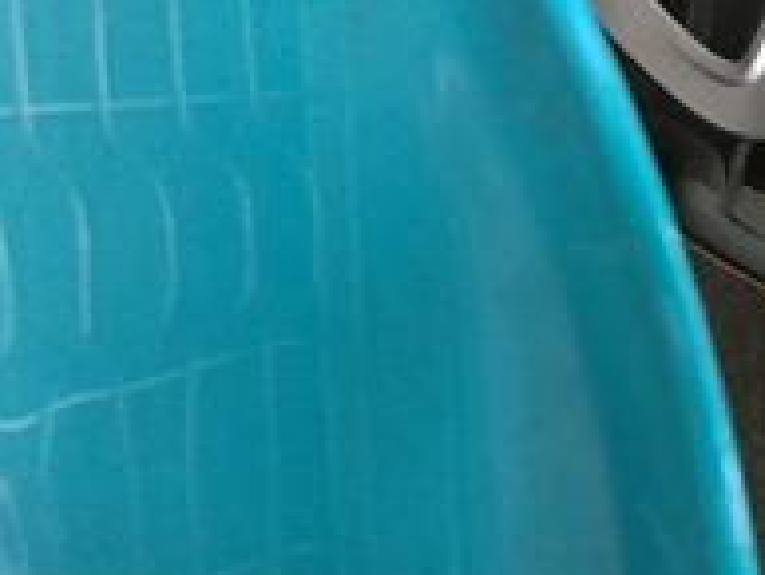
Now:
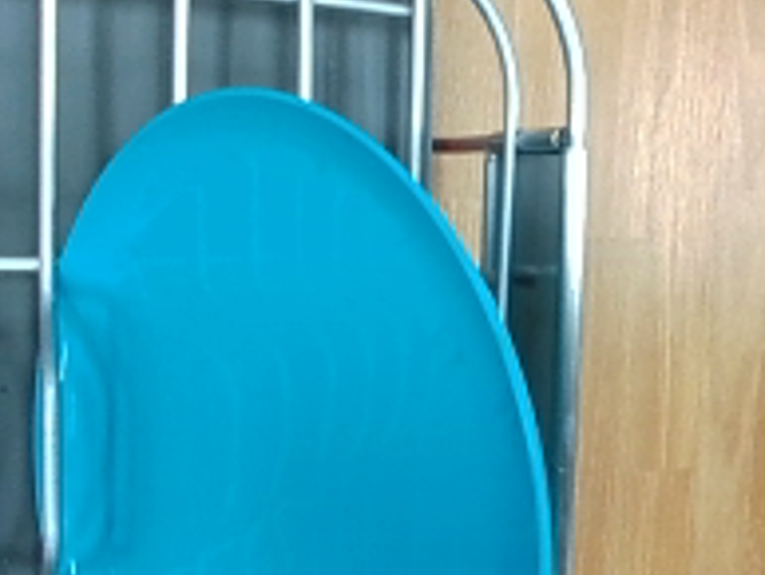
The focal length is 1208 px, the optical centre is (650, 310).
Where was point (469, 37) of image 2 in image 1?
out of view
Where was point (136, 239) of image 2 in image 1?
out of view
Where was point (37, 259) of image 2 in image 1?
out of view
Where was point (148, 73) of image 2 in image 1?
out of view
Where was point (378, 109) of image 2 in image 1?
out of view
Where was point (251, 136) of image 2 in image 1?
out of view
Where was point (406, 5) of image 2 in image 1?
out of view
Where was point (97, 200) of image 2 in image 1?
out of view
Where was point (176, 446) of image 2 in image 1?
out of view
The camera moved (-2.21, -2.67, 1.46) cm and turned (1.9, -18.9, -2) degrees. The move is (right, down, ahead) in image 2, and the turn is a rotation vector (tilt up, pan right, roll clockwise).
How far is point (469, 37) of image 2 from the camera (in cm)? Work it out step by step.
In image 1: out of view, so can't triangulate
Estimated depth ≈ 39.1 cm
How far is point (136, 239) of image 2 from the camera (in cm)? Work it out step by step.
In image 1: out of view, so can't triangulate
Estimated depth ≈ 29.0 cm
